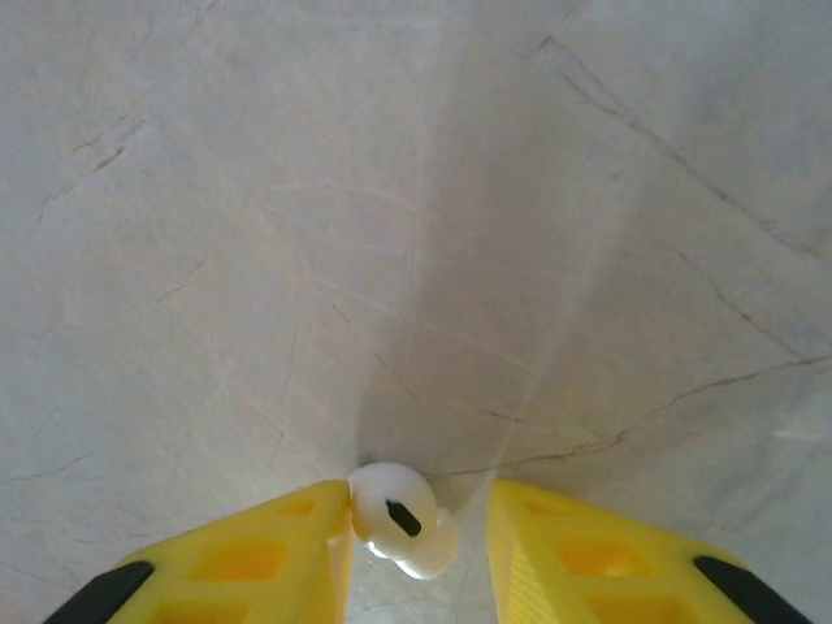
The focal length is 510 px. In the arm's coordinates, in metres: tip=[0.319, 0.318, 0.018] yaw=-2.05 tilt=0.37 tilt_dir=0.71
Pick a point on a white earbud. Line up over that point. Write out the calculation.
White earbud: at (399, 520)
Spot straight below the gripper: (418, 506)
Error right in the image ≈ -0.003 m
Error up in the image ≈ -0.001 m
Image right, in the arm's axes = (cos(yaw), sin(yaw)) = (cos(-2.05), sin(-2.05)) = (-0.461, -0.887)
Image up, in the arm's axes = (-sin(yaw), cos(yaw)) = (0.887, -0.461)
Move = error right × image right + error up × image up = -0.003 × (-0.461, -0.887) + (-0.001) × (0.887, -0.461) = (0.000, 0.003) m
New position = tip + move = (0.319, 0.318) + (0.000, 0.003) = (0.319, 0.321) m
Distance to move = √(0.000² + 0.003²) = 0.003 m
Lined up already (within 0.02 m)? 0.003 < 0.02, so yes
